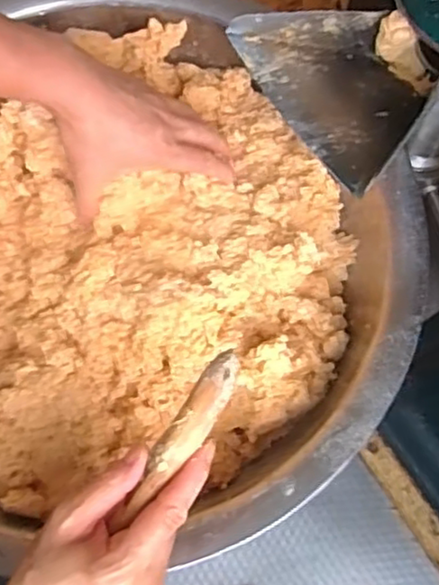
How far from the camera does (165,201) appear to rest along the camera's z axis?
0.521m

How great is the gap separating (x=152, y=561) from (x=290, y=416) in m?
0.174

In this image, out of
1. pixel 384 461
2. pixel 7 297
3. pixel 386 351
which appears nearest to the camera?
pixel 386 351

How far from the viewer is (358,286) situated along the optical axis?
1.802 feet

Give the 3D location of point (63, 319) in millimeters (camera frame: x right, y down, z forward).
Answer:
(-115, 20, 490)

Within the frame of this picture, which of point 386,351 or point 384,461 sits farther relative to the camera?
point 384,461

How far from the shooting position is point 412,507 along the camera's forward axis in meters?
0.722

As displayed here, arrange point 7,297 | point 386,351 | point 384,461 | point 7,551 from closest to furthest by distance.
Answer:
1. point 7,551
2. point 386,351
3. point 7,297
4. point 384,461

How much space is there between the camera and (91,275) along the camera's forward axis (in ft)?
1.591

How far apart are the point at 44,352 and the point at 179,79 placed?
264 mm

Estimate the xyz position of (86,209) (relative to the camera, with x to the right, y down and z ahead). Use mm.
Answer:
(-100, -62, 497)

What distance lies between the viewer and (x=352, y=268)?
0.555 metres

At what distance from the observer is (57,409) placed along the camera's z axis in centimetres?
47.9

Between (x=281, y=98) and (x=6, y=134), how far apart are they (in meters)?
0.203

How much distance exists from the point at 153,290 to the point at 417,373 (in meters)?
0.414

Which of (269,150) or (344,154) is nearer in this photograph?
(344,154)

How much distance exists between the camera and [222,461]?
0.492m

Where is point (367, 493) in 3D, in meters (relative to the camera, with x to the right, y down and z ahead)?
(0.167, 0.227, 0.748)

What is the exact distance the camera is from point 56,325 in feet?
1.606

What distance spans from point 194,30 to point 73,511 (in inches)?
16.13

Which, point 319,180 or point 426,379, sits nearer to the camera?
point 319,180

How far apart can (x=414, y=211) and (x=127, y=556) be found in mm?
309

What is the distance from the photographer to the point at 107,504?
0.367 m
